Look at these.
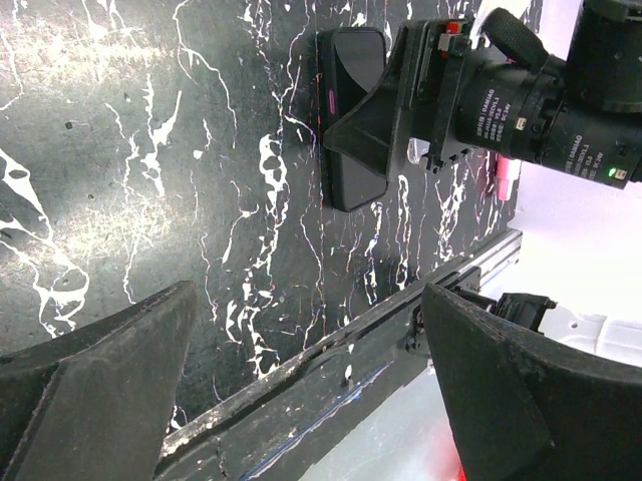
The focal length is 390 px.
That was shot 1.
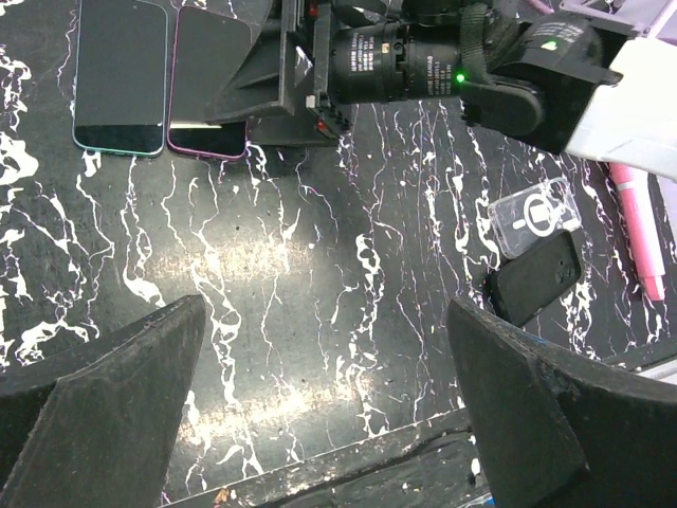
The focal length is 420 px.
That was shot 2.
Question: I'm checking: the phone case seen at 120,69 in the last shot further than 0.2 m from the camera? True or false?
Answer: true

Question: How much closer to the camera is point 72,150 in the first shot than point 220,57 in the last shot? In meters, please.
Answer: 0.200 m

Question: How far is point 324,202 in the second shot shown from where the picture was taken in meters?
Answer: roughly 0.425 m

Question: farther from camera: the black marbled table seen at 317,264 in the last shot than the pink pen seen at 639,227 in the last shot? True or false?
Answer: false

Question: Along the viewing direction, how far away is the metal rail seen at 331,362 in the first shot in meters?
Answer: roughly 0.416 m

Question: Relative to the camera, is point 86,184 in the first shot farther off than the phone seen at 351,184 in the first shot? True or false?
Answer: false

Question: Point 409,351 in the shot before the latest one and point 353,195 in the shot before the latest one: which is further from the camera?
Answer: point 409,351 in the shot before the latest one

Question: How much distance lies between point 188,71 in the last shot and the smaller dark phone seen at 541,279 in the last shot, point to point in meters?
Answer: roughly 0.474 m

